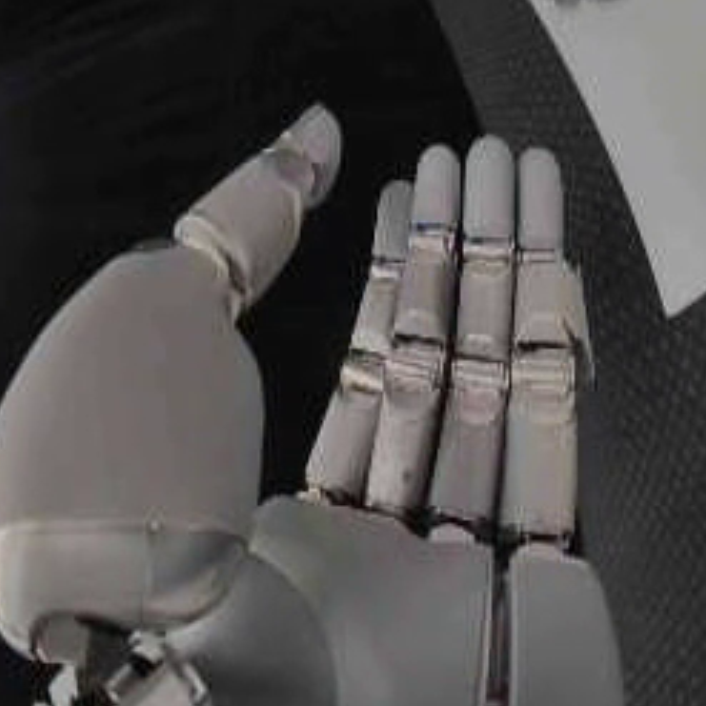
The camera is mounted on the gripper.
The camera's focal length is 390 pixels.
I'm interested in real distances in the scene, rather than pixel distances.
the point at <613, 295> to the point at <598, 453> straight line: 3.7 inches.
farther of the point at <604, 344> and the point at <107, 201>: The point at <107, 201>.
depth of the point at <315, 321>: 26.9 inches.
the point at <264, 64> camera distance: 35.0 inches.
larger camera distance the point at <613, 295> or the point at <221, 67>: The point at <221, 67>.
